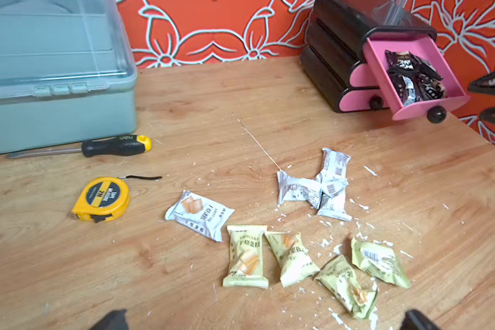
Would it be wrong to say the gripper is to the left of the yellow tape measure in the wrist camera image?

Yes.

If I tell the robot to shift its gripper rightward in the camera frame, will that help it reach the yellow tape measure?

No.

